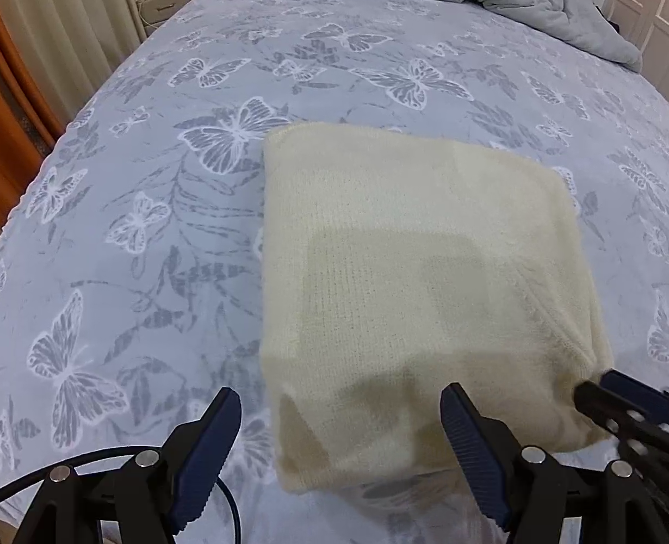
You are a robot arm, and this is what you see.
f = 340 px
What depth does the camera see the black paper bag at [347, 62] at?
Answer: Black paper bag not found
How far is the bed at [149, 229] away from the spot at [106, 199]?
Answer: Approximately 0.089 metres
